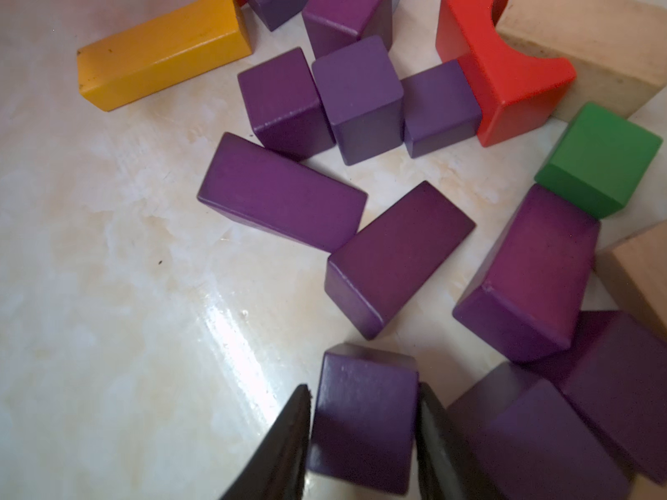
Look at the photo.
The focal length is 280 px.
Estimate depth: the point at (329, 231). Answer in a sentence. From the viewpoint of this photo, the point at (329, 231) is 11.8 cm away.
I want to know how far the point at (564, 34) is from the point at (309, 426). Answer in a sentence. The segment joining the point at (564, 34) and the point at (309, 426) has a length of 15.9 cm.
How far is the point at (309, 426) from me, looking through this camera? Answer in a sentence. In this image, the depth of the point at (309, 426) is roughly 9.9 cm.
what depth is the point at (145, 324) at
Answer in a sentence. The distance from the camera to the point at (145, 324) is 13.6 cm.
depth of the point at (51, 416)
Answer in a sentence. The point at (51, 416) appears at a camera distance of 13.6 cm.
